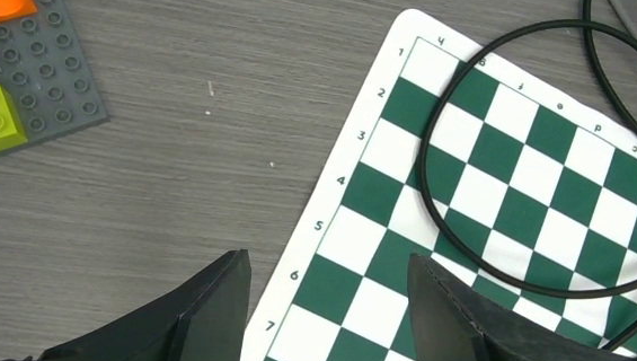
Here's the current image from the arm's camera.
Of the spot at pixel (553, 195) and the spot at pixel (55, 220), nearest the camera position is the spot at pixel (55, 220).
Measured from the camera, the spot at pixel (371, 213) is three hundred forty-two millimetres away.
The spot at pixel (547, 322) and the spot at pixel (333, 129) sit about two hundred eleven millimetres from each other.
The spot at pixel (258, 121) lies at roughly three hundred forty-three millimetres from the camera.
In this image, the depth of the spot at pixel (547, 322) is roughly three hundred forty-seven millimetres.
The camera is separated from the spot at pixel (333, 129) by three hundred fifty-one millimetres.
The estimated depth of the spot at pixel (580, 134) from the camera is three hundred eighty-four millimetres.
